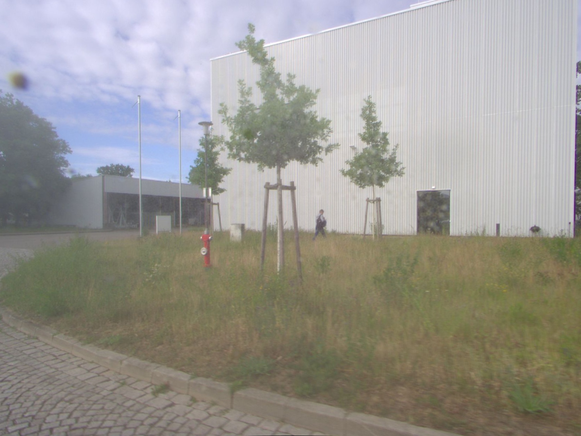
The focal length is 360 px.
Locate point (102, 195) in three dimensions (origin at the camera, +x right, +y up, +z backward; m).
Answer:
(-19.92, 2.32, -37.87)

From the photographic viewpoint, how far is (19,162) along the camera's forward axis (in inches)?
1288

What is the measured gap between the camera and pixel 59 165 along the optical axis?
42863mm

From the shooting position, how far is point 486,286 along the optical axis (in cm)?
628

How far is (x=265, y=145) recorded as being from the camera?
7.35 meters

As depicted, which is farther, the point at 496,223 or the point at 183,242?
the point at 496,223

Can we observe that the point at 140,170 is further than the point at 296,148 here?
Yes

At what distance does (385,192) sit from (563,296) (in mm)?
19082

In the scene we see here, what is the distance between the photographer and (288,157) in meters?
7.56

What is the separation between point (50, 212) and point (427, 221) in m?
41.7

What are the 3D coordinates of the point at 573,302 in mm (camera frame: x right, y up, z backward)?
(4527, -1291, -5683)

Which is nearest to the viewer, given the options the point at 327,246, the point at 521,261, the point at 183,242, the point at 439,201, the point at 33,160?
the point at 521,261

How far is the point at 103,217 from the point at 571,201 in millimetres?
39812

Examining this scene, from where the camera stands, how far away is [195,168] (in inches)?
746

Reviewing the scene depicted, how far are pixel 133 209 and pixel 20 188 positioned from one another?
1429 cm

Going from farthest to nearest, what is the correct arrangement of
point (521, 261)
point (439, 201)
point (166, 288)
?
point (439, 201), point (521, 261), point (166, 288)

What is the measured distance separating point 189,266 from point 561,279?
8.81m

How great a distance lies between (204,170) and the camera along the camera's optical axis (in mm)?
18935

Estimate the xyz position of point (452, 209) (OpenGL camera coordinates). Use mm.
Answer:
(10192, 541, -22488)

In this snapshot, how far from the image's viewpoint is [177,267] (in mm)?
9948

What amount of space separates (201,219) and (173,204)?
4.66 m

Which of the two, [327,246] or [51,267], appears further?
[327,246]

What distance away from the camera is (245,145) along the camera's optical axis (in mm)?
7282
